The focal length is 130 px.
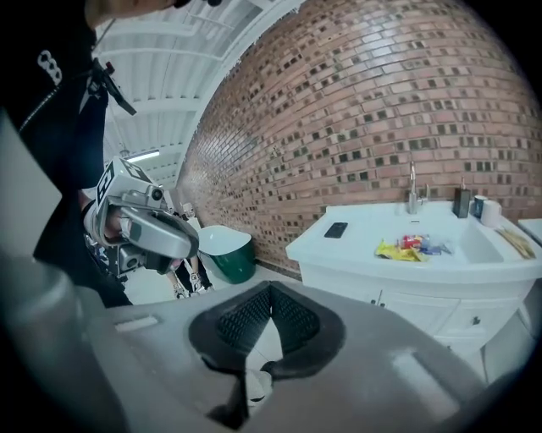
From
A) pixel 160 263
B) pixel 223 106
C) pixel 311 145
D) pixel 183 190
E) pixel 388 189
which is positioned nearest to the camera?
pixel 160 263

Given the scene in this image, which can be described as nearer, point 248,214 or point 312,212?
point 312,212

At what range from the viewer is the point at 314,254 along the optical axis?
0.423 m

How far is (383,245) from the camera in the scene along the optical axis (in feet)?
1.519

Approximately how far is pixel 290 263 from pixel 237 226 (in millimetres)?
980

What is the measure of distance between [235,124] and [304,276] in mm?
1480

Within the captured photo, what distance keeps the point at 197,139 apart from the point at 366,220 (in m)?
2.635

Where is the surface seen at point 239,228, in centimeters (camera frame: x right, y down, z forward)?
(-49.1, 16.4, 191.0)

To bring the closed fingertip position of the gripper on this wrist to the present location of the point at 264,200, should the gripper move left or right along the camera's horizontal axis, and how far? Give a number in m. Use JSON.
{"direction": "left", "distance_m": 0.062}

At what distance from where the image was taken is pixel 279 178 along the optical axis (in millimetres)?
1043

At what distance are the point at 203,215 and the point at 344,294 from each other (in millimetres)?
3310

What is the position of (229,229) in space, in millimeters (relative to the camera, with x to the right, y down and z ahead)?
(-721, 198, 2108)

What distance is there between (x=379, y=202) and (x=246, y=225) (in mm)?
1468

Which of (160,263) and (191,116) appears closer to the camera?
(160,263)

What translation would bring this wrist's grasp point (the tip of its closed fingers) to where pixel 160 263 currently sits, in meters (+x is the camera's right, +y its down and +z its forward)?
(-0.154, 0.013, 0.039)

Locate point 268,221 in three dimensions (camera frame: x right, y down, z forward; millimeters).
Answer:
(-28, 43, 1357)

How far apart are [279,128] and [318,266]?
96.6 cm

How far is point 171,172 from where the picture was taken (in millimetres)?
4048

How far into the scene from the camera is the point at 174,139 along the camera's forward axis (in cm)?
236.3

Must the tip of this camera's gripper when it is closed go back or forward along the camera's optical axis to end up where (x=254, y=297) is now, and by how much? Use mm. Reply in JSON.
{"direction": "back", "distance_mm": 21}

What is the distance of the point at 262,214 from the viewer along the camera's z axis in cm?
139.2

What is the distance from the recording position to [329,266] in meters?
0.387

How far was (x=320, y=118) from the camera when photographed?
64.3 centimetres

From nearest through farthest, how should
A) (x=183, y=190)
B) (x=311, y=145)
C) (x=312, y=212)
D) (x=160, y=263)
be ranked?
(x=160, y=263)
(x=311, y=145)
(x=312, y=212)
(x=183, y=190)

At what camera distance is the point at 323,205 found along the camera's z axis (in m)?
0.868

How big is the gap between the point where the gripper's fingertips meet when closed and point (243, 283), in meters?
1.685

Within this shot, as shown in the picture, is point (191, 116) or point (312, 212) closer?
point (312, 212)
